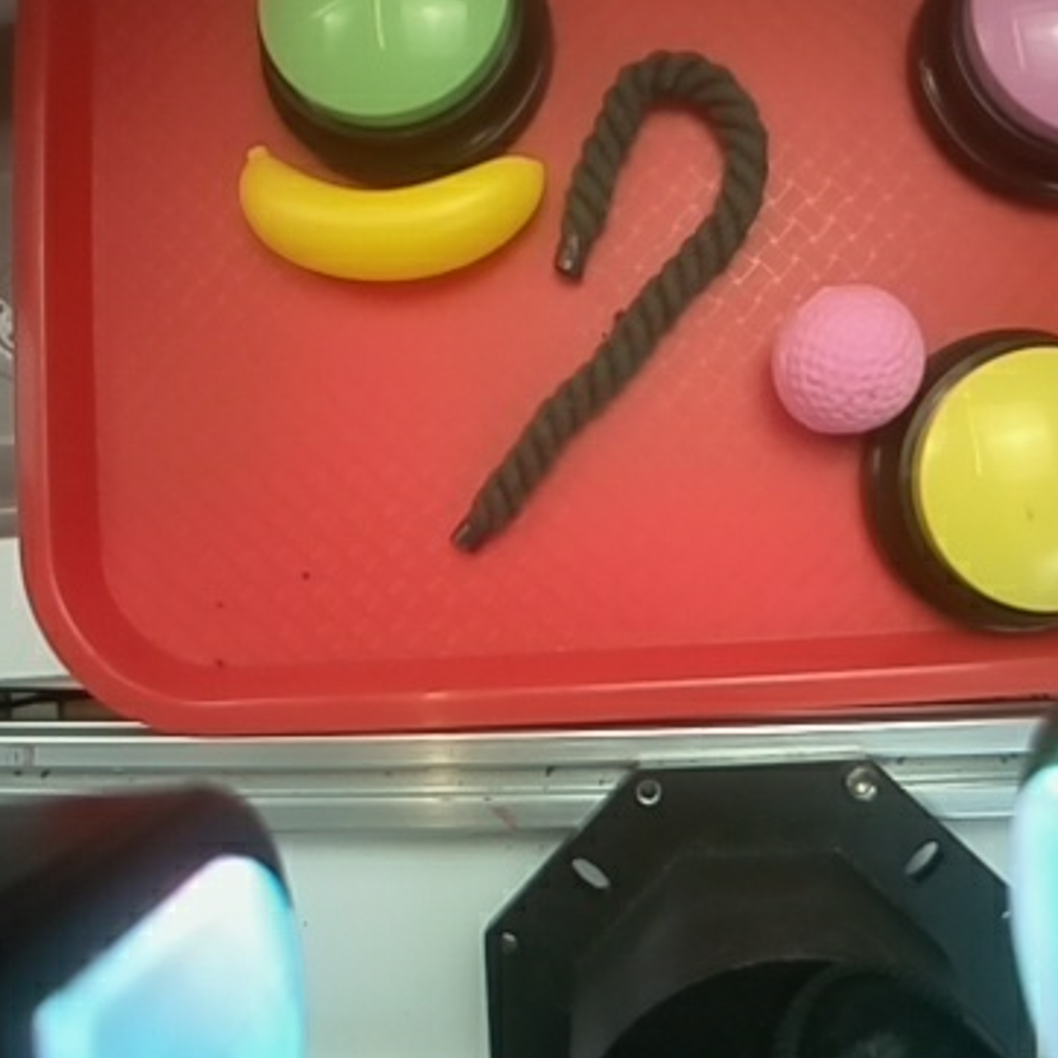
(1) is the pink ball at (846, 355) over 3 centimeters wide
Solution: yes
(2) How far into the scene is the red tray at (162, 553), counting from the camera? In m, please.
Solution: 0.285 meters or so.
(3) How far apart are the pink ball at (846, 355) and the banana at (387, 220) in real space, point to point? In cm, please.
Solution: Best guess: 13.0 centimeters.
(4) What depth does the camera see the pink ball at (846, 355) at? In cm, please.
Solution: Somewhere near 25.4 centimeters.
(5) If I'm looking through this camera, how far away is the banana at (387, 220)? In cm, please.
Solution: The camera is 26.2 centimeters from the banana at (387, 220).
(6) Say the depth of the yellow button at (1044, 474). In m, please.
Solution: The camera is 0.253 meters from the yellow button at (1044, 474).
